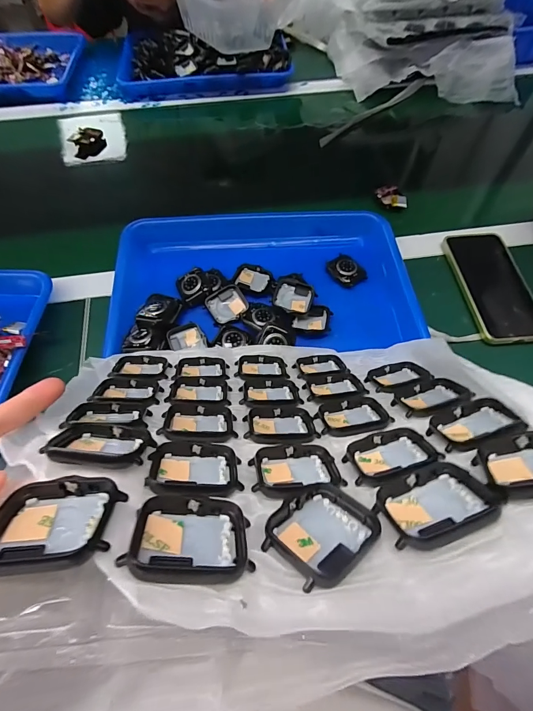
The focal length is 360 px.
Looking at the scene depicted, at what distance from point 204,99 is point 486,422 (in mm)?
741

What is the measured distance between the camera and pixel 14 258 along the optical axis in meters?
1.486

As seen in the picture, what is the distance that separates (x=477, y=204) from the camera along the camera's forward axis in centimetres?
89.1

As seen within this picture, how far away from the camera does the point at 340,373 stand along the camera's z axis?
0.307 metres

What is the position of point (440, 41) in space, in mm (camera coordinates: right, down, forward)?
(302, -546, 623)

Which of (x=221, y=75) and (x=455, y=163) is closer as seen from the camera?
(x=221, y=75)

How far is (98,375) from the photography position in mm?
284

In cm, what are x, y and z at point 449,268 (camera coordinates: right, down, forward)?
(23.0, -10.9, 45.1)

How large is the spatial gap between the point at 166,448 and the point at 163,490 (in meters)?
0.033

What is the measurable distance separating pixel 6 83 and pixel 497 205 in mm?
1075

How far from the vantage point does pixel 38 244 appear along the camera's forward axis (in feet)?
5.030

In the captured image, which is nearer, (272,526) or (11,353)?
(272,526)

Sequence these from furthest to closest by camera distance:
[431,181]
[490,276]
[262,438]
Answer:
1. [431,181]
2. [490,276]
3. [262,438]

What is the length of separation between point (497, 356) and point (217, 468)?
41.1 centimetres

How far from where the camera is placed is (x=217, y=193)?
109.0 centimetres

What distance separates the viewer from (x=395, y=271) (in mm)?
411

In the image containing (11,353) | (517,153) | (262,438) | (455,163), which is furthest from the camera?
(455,163)

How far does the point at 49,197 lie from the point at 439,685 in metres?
1.901

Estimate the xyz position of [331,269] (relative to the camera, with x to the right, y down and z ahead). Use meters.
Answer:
(0.077, -0.100, 0.419)

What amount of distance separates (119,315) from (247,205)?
0.856 meters

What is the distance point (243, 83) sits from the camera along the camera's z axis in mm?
650

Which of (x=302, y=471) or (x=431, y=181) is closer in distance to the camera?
(x=302, y=471)

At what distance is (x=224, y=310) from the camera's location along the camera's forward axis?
39.6cm
